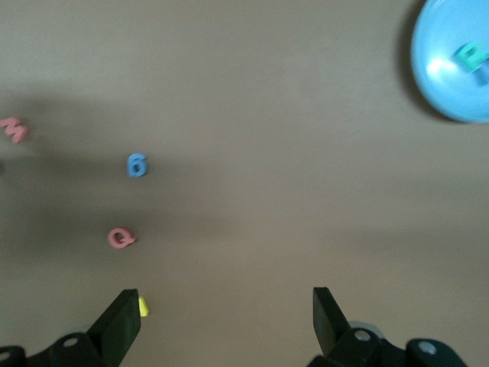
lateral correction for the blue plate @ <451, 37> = Right.
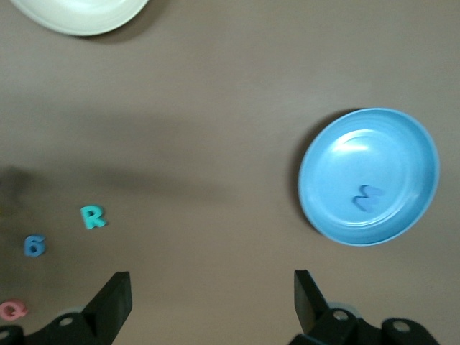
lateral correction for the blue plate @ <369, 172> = Right.
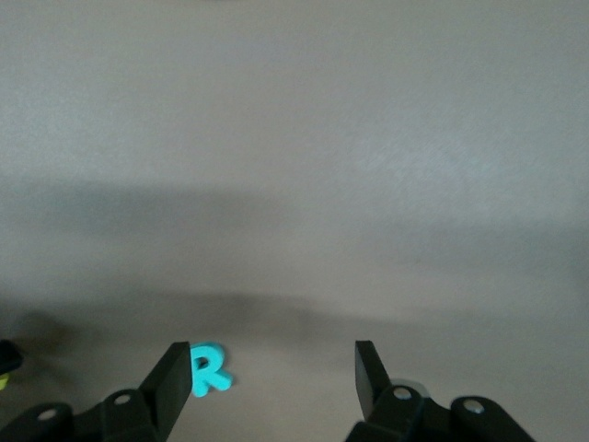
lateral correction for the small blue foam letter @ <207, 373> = Left.
